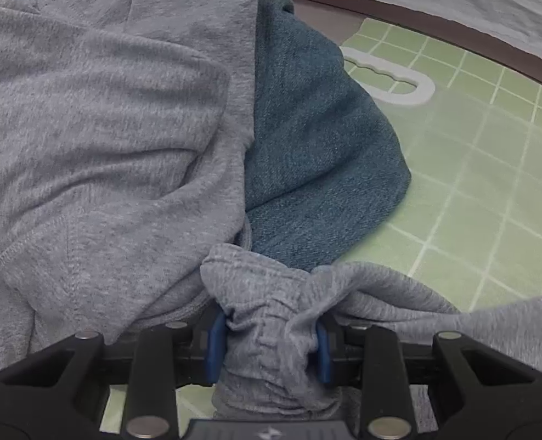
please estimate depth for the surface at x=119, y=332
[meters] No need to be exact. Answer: Roughly 0.15 m.
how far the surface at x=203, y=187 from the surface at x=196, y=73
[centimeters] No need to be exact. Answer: My estimate is 5 cm.
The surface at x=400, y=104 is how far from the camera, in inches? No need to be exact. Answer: Depth: 11 in.
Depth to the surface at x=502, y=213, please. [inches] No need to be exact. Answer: I'd estimate 9 in.
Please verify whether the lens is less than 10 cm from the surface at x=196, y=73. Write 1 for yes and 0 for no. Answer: 0
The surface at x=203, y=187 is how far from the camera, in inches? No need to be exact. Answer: Around 7 in.
